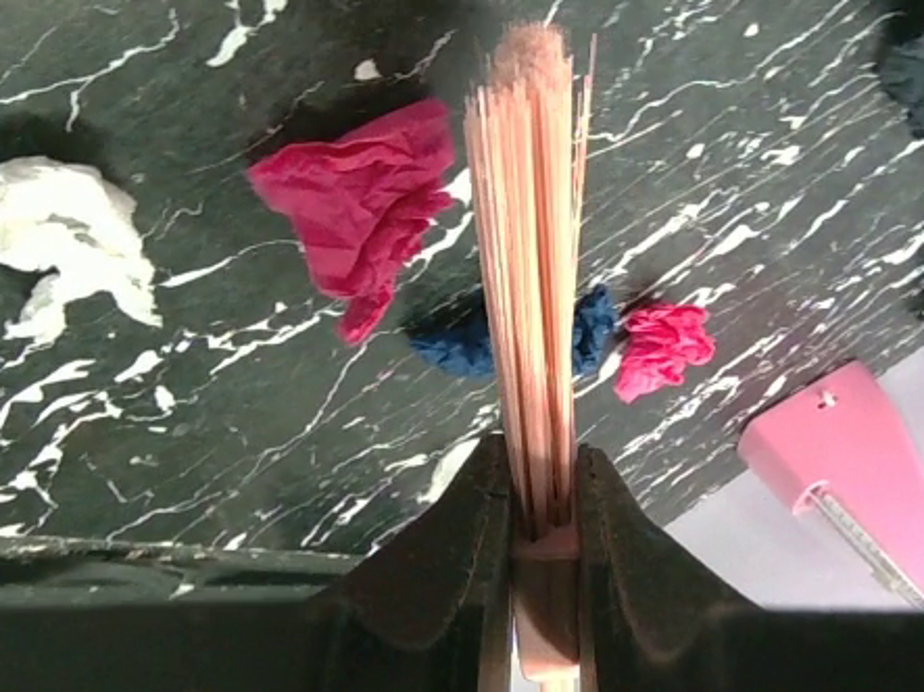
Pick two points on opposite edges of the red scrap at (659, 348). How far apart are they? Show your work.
Physical size ≈ 3.9 cm
Endpoints: (625, 357), (708, 336)
Size in the image = √((708 - 625)² + (357 - 336)²) = 86 px
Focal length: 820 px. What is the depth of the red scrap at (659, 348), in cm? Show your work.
Distance from the camera = focal length · physical size / size in the image = 820 · 3.9 / 86 = 37.2 cm
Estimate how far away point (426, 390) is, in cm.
33.2
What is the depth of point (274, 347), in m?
0.260
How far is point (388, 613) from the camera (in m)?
0.072
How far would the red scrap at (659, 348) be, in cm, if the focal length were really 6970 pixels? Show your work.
Distance from the camera = focal length · physical size / size in the image = 6970 · 3.9 / 86 = 316.1 cm
